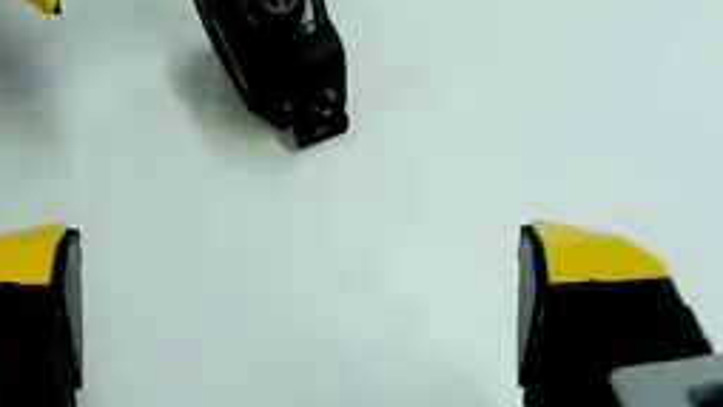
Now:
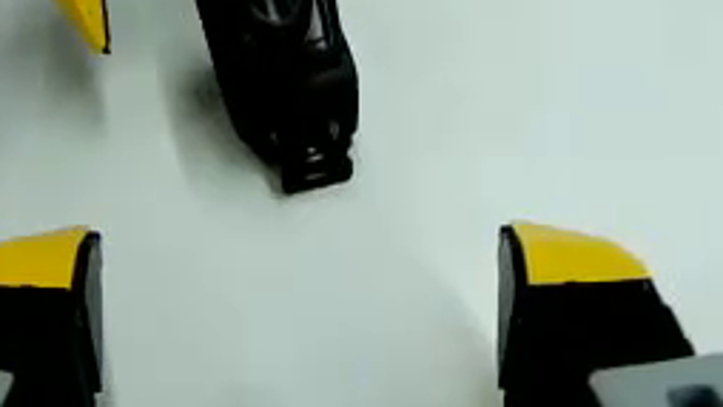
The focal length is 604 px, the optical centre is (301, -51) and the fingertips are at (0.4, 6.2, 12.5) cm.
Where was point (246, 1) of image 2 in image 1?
out of view
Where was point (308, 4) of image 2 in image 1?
out of view
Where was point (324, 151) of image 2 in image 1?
[329, 108]
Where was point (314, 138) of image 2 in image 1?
[315, 101]
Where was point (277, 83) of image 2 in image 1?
[277, 61]
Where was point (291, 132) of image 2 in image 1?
[296, 99]
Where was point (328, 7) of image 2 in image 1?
out of view
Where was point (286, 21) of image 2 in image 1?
[287, 9]
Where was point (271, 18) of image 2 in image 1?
[277, 8]
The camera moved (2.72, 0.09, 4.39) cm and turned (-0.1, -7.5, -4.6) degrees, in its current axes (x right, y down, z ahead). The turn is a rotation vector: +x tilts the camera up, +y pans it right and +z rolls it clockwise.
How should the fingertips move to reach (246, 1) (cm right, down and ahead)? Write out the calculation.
In image 1: out of view, so can't triangulate
Depth: about 18.4 cm
Right of the camera = (x - centre x) * depth / focal length = (246 - 301) * 18.4 / 604 = -1.7 cm
Down from the camera = (y - centre y) * depth / focal length = (1 - (-51)) * 18.4 / 604 = 1.6 cm
Offset = (right, down, depth) - fingertips = (-1.7, 1.6, 18.4) - (0.4, 6.2, 12.5) = (-2.1, -4.6, 5.9) cm
Between the fingers? no
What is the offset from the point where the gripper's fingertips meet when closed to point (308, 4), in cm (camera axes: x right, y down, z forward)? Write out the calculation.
In image 1: out of view, so can't triangulate
Depth: about 18.7 cm
Right of the camera = (x - centre x) * depth / focal length = (308 - 301) * 18.7 / 604 = 0.2 cm
Down from the camera = (y - centre y) * depth / focal length = (4 - (-51)) * 18.7 / 604 = 1.7 cm
Offset = (right, down, depth) - fingertips = (0.2, 1.7, 18.7) - (0.4, 6.2, 12.5) = (-0.2, -4.5, 6.2) cm
Between the fingers? no
